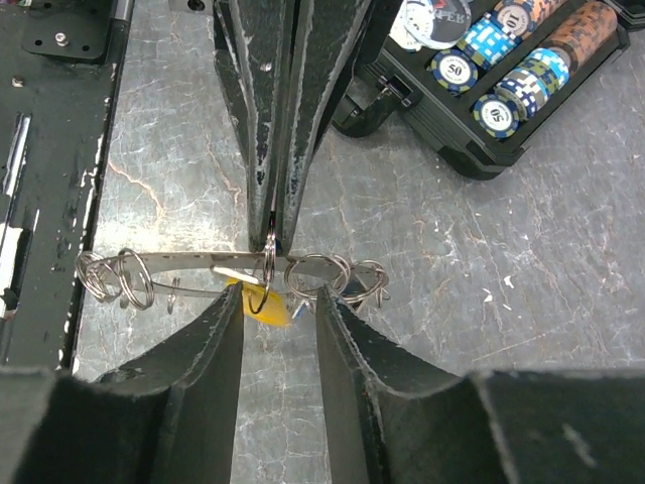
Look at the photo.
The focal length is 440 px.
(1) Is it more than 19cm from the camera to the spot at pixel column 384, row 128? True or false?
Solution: True
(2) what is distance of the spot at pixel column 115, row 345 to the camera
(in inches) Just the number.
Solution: 12
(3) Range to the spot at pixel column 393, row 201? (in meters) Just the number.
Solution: 0.39
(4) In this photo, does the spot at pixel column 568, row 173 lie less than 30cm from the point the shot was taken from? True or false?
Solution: False
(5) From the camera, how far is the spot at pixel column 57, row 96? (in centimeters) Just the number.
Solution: 35
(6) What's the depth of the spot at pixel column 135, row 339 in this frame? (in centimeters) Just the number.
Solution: 32
